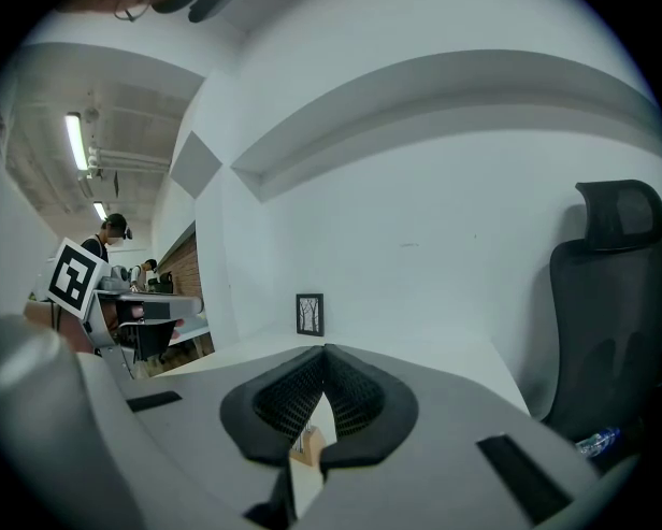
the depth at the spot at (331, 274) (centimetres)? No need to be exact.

I'd estimate 54 centimetres.

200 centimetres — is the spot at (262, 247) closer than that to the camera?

yes

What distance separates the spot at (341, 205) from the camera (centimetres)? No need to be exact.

Around 50 centimetres.

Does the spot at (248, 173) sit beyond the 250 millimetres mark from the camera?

yes

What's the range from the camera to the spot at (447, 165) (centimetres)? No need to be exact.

Depth: 34 centimetres.

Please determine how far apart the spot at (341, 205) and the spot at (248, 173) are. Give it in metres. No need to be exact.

They're about 0.48 metres apart.

